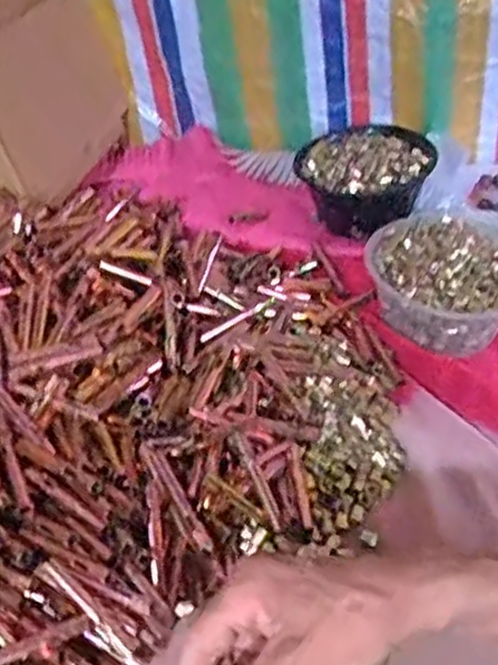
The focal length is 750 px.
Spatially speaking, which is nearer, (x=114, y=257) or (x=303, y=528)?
(x=303, y=528)

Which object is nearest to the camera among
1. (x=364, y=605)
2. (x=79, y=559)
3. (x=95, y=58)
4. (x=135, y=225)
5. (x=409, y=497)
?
(x=364, y=605)

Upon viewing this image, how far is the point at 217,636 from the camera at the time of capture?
0.370 meters

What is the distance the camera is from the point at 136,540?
0.535 metres

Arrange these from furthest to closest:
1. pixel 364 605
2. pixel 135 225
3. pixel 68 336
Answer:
pixel 135 225 → pixel 68 336 → pixel 364 605

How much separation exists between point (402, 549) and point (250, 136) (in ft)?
2.160

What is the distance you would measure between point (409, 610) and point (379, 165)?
61.4 centimetres

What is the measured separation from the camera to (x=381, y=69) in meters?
0.956

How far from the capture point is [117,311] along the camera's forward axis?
0.733m

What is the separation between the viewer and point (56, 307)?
69.5 centimetres

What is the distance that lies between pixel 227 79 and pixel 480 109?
32.6cm

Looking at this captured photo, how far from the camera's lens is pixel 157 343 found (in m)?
0.737

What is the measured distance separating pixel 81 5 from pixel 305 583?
2.801 feet

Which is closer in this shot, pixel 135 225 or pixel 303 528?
pixel 303 528

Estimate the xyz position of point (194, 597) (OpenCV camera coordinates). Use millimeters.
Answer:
(-40, 196, 545)

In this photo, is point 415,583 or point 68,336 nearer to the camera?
point 415,583

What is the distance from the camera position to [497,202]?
94.0cm

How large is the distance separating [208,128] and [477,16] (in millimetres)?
378

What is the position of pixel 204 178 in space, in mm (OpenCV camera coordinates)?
(-59, -206, 1033)

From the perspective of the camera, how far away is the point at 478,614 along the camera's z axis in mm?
358

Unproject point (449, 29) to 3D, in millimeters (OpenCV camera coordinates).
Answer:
(233, -350, 887)

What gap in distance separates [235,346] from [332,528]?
0.200 metres

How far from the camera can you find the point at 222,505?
0.567 meters
